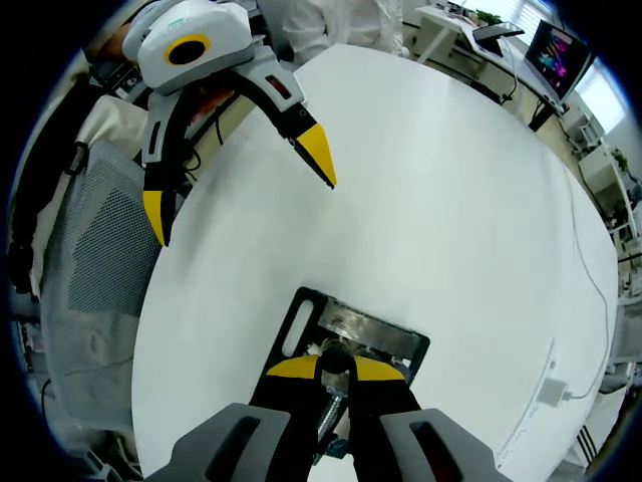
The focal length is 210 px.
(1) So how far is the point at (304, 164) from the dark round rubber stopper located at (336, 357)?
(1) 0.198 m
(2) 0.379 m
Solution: (1)
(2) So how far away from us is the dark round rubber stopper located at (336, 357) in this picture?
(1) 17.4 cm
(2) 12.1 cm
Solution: (2)
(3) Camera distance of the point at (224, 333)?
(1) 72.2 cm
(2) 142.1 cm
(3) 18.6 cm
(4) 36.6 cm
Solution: (3)
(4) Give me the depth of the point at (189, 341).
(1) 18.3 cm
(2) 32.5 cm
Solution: (1)
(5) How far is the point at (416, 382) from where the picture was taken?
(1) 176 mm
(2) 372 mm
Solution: (1)
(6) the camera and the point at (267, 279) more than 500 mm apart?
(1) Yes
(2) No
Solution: (2)
